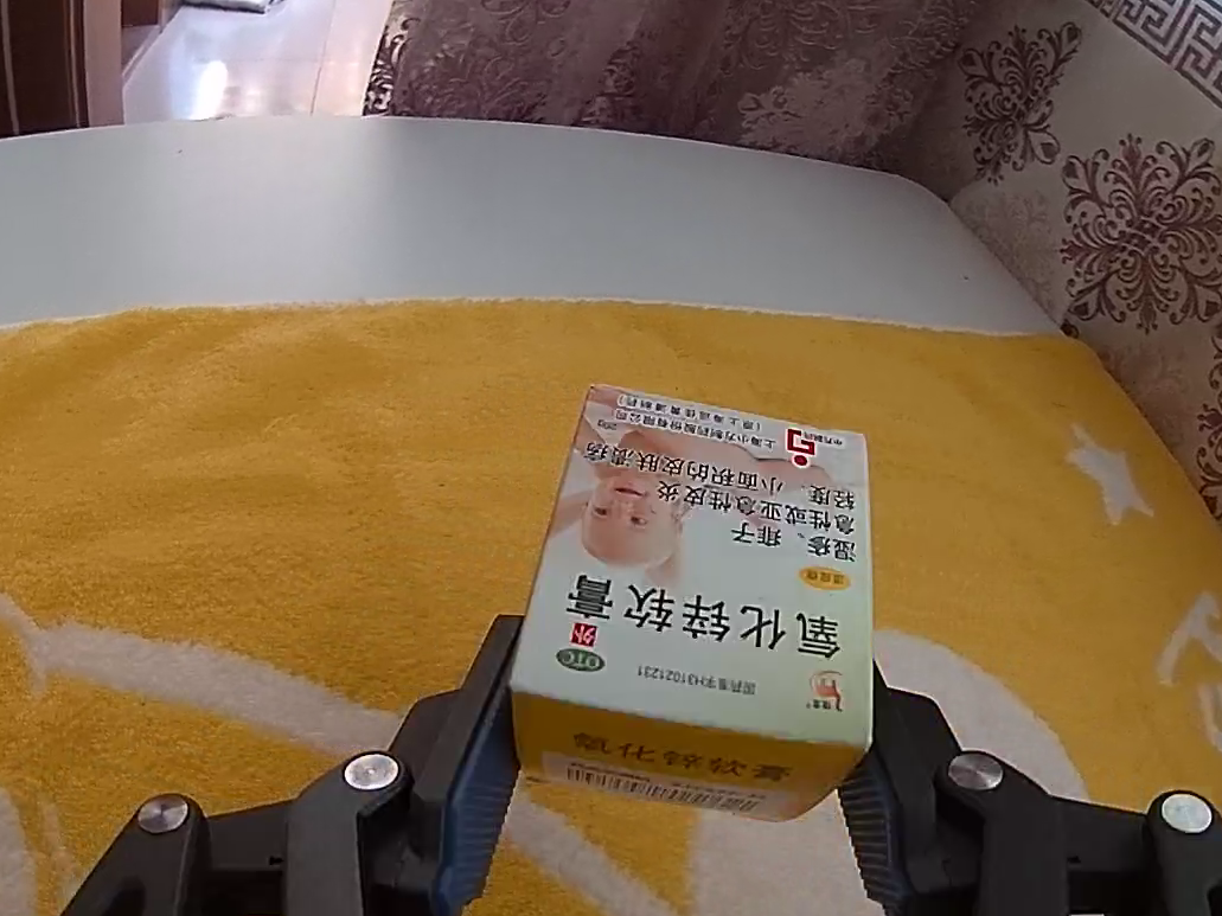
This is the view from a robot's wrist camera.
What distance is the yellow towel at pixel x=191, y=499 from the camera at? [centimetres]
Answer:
16.1 centimetres
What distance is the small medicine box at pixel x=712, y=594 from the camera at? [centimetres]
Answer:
9.0 centimetres
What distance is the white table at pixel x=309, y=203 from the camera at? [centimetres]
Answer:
26.1 centimetres
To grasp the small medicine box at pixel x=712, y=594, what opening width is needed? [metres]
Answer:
0.044 metres
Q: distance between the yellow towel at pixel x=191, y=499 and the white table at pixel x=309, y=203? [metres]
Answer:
0.154 metres
